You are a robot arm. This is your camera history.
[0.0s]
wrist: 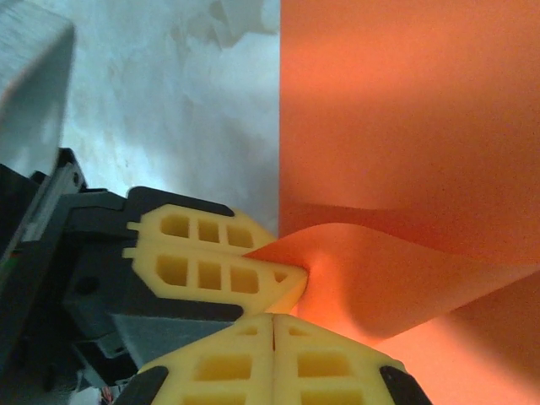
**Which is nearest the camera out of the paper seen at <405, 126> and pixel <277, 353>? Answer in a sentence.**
Pretty sure it's pixel <277, 353>.

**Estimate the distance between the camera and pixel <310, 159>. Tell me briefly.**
121 millimeters.

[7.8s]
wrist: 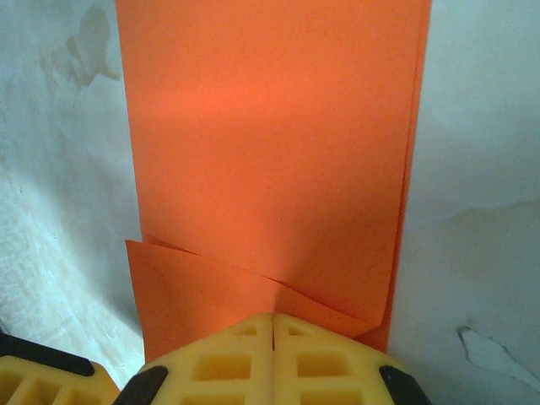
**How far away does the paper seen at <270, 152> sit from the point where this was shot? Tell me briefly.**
Somewhere near 83 millimeters.

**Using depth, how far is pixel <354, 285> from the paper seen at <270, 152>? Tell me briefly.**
38 millimeters

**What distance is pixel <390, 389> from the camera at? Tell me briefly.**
Maybe 57 millimeters.

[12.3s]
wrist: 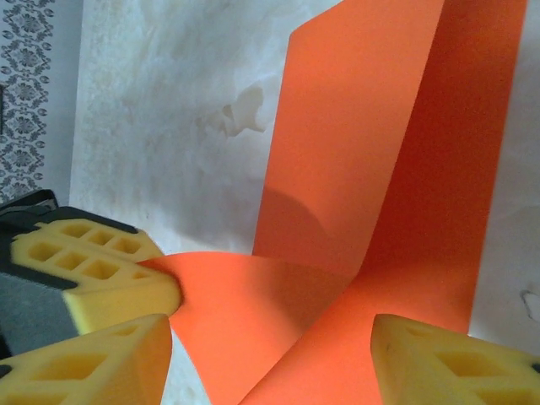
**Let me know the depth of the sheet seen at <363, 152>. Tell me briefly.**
Around 126 millimeters.

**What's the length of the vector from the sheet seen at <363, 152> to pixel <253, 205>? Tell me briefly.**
roughly 73 millimeters

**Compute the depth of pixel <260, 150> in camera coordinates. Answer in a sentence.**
The camera is 179 millimeters from pixel <260, 150>.

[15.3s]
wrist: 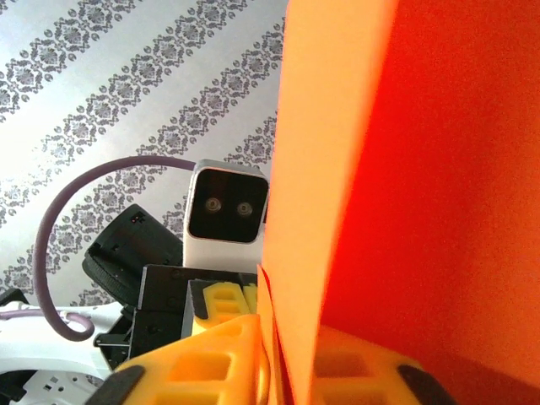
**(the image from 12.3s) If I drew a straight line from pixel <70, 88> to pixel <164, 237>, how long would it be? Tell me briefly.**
About 528 millimeters.

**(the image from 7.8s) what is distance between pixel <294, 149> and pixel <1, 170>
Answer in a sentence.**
That's roughly 285 millimeters.

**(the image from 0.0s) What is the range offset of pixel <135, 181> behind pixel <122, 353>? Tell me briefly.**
134 millimeters, approximately.

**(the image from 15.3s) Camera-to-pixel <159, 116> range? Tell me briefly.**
Roughly 676 millimeters from the viewpoint.

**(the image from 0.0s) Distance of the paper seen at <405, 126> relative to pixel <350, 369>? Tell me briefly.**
Approximately 66 millimeters.

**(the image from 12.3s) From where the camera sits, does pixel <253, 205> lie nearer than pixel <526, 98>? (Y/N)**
N.

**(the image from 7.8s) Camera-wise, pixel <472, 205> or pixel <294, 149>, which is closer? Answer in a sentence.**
Pixel <472, 205> is nearer the lens.

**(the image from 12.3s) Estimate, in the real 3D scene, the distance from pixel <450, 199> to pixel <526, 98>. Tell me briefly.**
About 33 millimeters apart.

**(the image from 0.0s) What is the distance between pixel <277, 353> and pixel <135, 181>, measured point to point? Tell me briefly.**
roughly 205 millimeters

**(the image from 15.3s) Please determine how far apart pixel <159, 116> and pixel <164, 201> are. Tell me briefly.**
Best guess: 176 millimeters.

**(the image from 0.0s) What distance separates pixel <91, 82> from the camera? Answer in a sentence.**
It's 275 millimeters away.

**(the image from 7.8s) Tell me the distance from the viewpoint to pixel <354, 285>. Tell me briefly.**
Roughly 75 millimeters from the viewpoint.

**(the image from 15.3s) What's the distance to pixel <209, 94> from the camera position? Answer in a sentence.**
I'd estimate 693 millimeters.

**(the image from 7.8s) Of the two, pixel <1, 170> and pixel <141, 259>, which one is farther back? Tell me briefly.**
Pixel <1, 170>, by depth.

